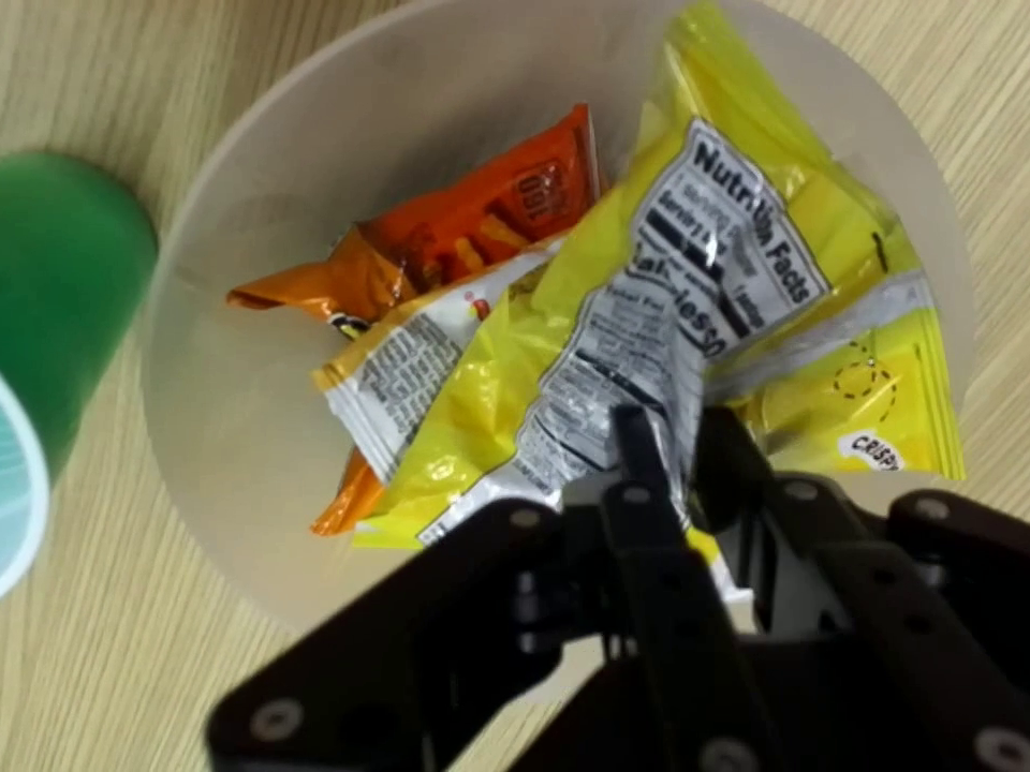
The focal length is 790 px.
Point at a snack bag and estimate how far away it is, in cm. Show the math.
Location: (523, 196)
Opposite edges: (305, 309), (594, 155)
Size in the image = sqrt((594 - 305)**2 + (309 - 155)**2) = 327 px
Physical size ~ 8.3 cm
Distance from the camera = focal length * physical size / size in the image = 790 * 8.3 / 327 = 20.1 cm
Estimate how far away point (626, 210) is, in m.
0.156
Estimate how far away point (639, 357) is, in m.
0.158
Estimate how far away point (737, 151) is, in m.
0.145
